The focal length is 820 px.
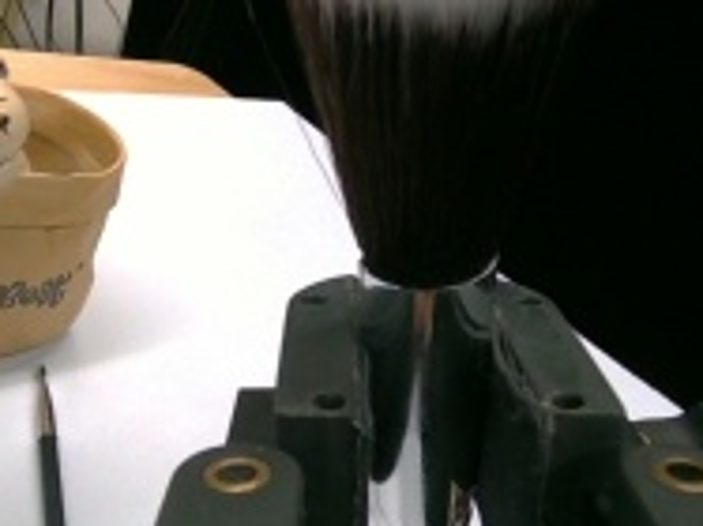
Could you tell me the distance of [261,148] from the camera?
0.555 m

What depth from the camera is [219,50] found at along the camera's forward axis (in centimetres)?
146.0

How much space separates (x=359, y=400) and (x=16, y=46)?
1.702m

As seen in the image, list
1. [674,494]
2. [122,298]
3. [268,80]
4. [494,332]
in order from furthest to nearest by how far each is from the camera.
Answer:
[268,80], [122,298], [494,332], [674,494]

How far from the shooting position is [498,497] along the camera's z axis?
88 mm

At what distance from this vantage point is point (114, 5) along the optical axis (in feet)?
6.249

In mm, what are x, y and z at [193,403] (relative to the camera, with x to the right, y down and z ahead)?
(-61, 54, 310)

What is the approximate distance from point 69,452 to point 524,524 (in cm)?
21.8

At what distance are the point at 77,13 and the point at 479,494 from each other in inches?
74.25

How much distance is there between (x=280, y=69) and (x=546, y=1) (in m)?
1.382

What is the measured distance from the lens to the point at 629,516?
0.068 m

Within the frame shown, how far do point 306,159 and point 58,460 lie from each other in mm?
350

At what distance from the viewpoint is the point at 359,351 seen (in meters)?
0.086

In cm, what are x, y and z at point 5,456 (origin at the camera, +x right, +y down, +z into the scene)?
(-10.9, 6.1, 25.2)

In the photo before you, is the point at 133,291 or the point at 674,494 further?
the point at 133,291

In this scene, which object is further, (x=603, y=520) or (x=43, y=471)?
(x=43, y=471)

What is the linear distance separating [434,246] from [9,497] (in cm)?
20.9

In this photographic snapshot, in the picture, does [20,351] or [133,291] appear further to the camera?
[133,291]

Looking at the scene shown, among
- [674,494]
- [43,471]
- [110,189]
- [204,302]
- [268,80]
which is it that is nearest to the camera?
[674,494]

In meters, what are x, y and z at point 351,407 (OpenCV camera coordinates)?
(0.000, 0.014, 0.076)

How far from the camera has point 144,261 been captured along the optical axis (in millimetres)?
379

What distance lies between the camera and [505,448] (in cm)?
8.5

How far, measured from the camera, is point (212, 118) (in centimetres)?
56.3
